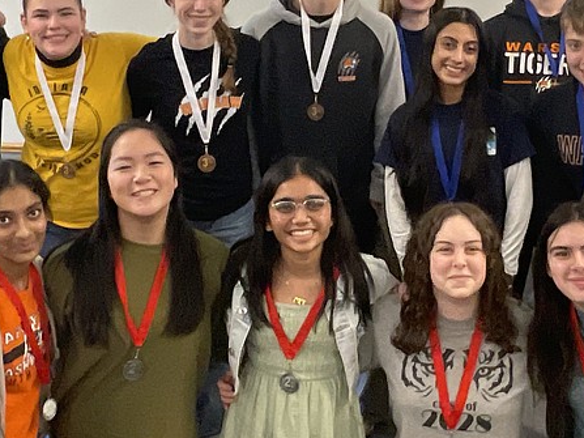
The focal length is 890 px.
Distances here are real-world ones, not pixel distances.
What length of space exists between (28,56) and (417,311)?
1404 mm

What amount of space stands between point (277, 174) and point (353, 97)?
733 mm

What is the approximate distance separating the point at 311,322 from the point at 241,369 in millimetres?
227

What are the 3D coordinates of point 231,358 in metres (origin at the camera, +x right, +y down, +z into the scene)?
(-0.15, 0.35, 2.26)

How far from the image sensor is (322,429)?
218 cm

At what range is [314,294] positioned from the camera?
2.21m

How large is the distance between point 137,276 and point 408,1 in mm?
1516

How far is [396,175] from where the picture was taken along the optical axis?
2.64 m

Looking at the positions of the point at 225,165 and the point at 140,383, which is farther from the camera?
the point at 225,165

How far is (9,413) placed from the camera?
2.18 m

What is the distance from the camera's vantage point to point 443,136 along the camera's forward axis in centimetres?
257

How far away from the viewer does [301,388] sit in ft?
7.22

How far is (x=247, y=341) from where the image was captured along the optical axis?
2231mm

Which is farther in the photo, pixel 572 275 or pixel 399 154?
pixel 399 154

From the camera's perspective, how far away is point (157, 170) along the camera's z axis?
216cm

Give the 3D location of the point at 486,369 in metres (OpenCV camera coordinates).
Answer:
(0.46, 0.35, 2.10)

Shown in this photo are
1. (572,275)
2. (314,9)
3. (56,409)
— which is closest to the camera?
(572,275)

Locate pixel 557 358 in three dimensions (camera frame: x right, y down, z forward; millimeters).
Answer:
(616, 321, 2076)

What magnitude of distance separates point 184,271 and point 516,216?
0.99 metres

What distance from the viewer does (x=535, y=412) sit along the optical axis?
221cm

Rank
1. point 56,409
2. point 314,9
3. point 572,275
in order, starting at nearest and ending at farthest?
point 572,275
point 56,409
point 314,9

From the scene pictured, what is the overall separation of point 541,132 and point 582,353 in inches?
30.7

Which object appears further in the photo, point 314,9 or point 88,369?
point 314,9
